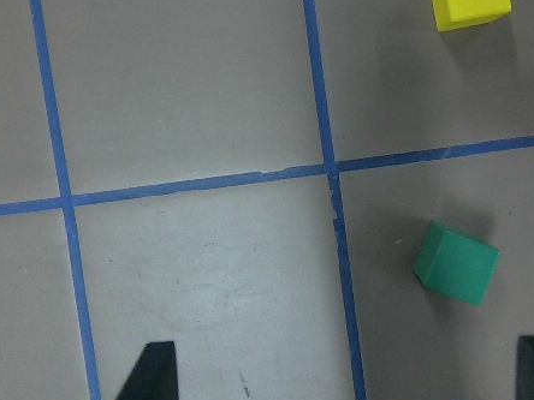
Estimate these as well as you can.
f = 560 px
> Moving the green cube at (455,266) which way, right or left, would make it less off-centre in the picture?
left
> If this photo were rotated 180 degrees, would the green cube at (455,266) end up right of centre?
no
